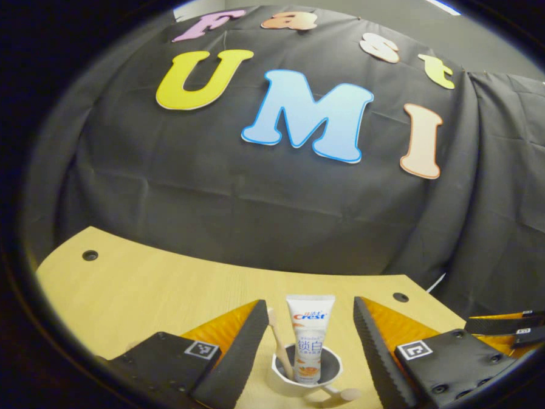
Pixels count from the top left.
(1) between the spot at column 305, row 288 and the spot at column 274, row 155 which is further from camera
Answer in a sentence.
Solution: The spot at column 274, row 155 is further away.
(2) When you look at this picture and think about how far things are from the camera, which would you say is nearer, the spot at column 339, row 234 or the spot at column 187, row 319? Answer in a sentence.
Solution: The closer one is the spot at column 187, row 319.
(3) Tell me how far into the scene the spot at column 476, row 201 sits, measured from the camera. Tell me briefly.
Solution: 484 millimetres, roughly.
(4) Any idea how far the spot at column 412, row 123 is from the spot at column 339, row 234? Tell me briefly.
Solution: Close to 588 millimetres.
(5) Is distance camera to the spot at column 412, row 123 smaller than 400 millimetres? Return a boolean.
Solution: False
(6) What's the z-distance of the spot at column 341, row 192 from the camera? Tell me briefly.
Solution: About 633 millimetres.
